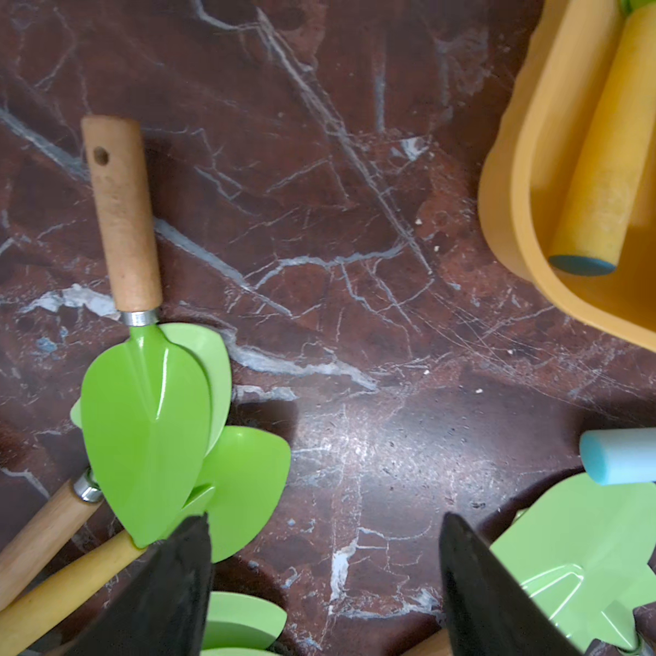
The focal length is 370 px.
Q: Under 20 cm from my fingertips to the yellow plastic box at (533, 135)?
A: Yes
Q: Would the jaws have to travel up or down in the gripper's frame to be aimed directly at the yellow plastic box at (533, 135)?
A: Up
